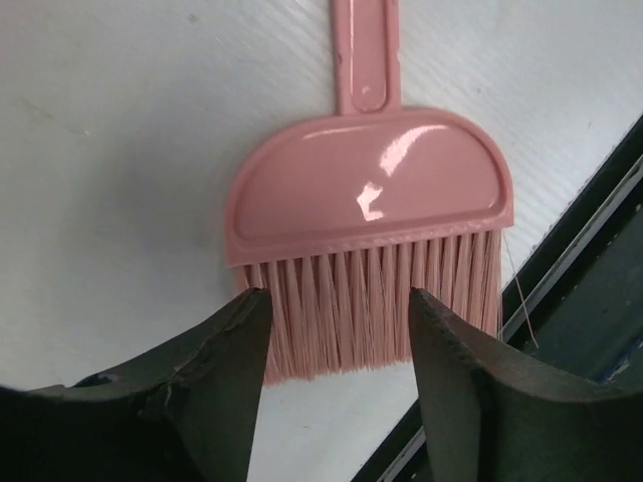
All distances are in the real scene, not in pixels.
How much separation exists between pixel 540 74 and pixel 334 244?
0.11m

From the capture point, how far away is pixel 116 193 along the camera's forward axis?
0.16 meters

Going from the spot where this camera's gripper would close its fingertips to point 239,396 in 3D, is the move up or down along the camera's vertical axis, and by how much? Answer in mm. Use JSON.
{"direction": "down", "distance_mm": 21}

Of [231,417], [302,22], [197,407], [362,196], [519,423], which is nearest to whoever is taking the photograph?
[519,423]

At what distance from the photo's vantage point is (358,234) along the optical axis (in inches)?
7.15

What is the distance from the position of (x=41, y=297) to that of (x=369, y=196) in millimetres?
135

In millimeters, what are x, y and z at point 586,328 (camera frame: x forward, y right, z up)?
(226, 143, -47)

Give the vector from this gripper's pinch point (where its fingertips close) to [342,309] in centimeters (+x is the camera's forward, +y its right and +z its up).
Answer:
(4.4, 0.3, -1.0)

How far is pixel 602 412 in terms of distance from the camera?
0.137 feet

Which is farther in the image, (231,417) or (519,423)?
(231,417)

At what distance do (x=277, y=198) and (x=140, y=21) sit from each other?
7.5 cm

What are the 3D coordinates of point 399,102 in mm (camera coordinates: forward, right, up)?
(166, 30, 53)

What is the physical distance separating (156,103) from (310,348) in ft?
0.39

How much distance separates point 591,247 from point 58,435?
0.758 feet

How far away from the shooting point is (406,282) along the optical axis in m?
0.19

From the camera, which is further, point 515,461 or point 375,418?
point 375,418

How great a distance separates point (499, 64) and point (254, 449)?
0.21 meters

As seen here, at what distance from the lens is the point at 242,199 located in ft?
0.56

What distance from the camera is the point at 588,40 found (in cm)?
16.9

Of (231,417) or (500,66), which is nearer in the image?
(231,417)

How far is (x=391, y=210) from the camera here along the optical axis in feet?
0.60

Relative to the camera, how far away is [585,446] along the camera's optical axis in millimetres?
47

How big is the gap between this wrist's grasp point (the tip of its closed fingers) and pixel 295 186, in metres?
0.05

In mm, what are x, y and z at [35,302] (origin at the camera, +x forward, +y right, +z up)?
(174, -111, -24)

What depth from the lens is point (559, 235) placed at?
201 millimetres

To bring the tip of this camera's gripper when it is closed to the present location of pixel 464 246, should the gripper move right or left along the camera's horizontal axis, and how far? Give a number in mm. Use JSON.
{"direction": "right", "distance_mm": 57}

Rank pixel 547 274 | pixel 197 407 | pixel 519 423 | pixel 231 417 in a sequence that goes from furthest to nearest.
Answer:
1. pixel 547 274
2. pixel 231 417
3. pixel 197 407
4. pixel 519 423
